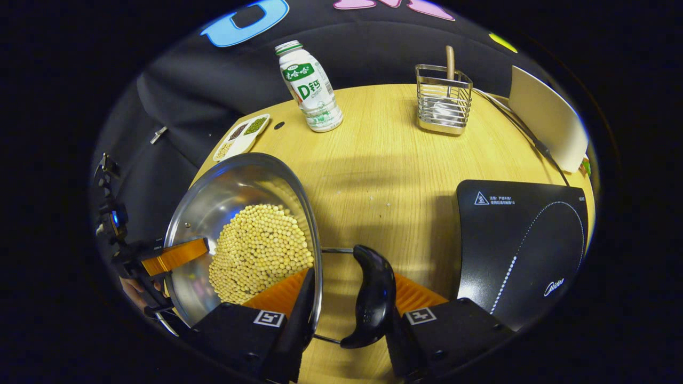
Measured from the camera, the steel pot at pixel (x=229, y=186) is 19.7 cm away.
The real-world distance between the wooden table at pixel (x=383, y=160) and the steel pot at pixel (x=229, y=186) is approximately 21.8 cm.
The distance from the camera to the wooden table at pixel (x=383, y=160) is 22.6 cm.
